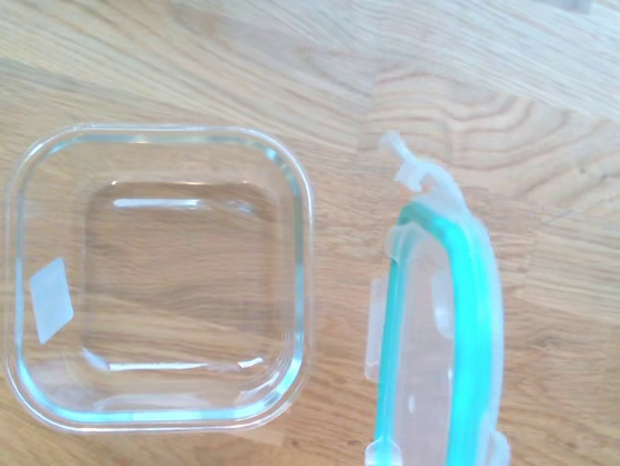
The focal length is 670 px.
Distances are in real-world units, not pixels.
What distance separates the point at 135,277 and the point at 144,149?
0.065 m

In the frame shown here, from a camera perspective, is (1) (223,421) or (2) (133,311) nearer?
(1) (223,421)

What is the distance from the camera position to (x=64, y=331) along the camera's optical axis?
0.328 m

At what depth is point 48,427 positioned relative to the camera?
33.0cm

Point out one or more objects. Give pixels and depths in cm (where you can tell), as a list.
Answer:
- lid (441, 348)
- food container (158, 274): 33.6 cm

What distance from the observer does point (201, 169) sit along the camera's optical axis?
33.9cm

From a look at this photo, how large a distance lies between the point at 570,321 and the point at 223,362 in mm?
176

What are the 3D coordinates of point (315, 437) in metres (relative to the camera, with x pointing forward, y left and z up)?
(0.333, -0.003, -0.102)

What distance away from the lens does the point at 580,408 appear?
0.338 meters

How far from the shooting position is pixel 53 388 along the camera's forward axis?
1.078ft

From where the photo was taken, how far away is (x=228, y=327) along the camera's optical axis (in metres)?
0.335

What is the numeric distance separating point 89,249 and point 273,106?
116 mm

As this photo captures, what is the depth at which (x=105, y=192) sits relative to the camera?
337 millimetres

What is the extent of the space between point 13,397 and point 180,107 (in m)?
0.164

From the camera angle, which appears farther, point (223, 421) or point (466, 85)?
point (466, 85)

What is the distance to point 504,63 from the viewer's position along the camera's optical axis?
348mm

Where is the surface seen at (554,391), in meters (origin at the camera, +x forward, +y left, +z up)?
(0.338, -0.124, -0.080)
